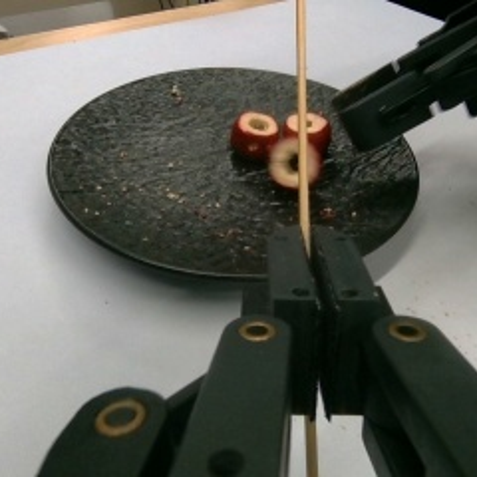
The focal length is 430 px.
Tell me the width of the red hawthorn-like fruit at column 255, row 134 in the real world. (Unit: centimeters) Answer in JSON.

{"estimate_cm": 2.7}

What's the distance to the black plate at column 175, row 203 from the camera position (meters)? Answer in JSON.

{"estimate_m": 0.230}

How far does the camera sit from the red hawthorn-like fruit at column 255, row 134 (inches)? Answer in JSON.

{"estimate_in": 10.1}

